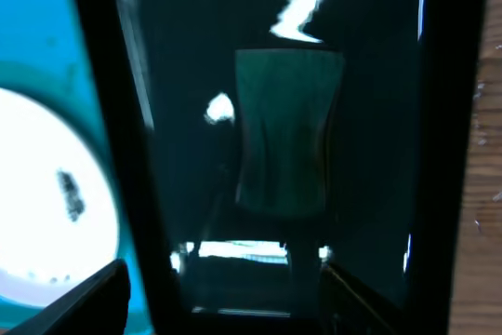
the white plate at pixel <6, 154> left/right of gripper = left
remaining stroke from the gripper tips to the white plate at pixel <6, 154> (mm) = 148
